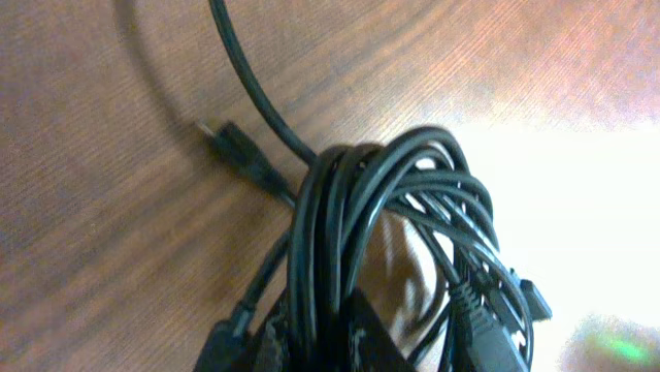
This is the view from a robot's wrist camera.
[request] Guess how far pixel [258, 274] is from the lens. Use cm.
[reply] About 14.6 cm from the camera.
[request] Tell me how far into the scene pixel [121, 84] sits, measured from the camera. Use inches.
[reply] Around 5.5 in.
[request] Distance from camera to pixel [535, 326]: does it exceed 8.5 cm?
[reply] yes
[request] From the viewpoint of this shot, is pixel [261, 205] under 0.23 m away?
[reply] yes
